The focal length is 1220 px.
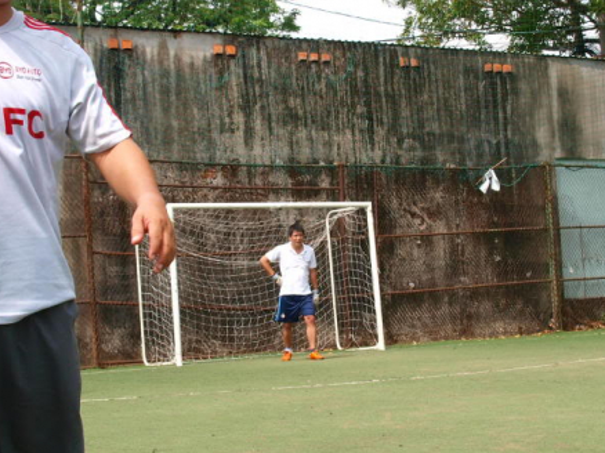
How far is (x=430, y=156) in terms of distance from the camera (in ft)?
64.5

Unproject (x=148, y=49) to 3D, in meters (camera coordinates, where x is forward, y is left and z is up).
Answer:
(17.40, 2.20, 2.53)

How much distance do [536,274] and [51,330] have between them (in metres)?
17.9

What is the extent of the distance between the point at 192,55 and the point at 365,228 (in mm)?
3748

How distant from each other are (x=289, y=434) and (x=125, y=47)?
1077 cm

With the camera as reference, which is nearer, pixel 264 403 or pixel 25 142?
pixel 25 142

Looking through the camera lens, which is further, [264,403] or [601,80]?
[601,80]

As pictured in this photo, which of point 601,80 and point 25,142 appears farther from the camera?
point 601,80

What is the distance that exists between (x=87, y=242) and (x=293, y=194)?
3438mm

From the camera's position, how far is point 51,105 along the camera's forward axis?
121 inches

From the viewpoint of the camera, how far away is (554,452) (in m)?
6.14

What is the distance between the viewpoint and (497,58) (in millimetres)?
20615

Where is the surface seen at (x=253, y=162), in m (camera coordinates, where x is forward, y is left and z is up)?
(18.00, 0.72, 0.95)

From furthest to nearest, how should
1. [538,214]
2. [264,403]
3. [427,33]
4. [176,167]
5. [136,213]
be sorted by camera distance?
[427,33], [538,214], [176,167], [264,403], [136,213]

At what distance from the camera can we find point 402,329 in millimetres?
18923

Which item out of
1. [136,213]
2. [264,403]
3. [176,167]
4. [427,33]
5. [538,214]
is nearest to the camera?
[136,213]

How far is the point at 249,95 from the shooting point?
18.1 meters

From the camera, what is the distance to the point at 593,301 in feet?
68.4

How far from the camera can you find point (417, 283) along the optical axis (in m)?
19.1

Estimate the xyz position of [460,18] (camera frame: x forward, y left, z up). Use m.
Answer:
(29.99, -3.90, 5.12)

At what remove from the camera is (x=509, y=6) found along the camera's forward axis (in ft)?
94.7

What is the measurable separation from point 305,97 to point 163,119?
2363 mm

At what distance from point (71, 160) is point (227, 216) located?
2505 mm
